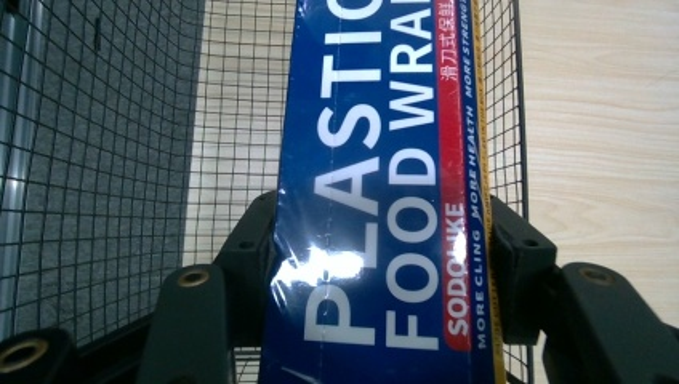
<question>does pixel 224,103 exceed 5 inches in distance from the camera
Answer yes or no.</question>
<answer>yes</answer>
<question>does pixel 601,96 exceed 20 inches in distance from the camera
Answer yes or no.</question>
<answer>no</answer>
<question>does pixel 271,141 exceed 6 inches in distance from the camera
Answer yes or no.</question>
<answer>yes</answer>
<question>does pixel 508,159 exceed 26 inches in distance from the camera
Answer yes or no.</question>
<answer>no</answer>
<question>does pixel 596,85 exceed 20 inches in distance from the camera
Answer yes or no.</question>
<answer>no</answer>
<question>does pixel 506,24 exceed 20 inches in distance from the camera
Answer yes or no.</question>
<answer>no</answer>
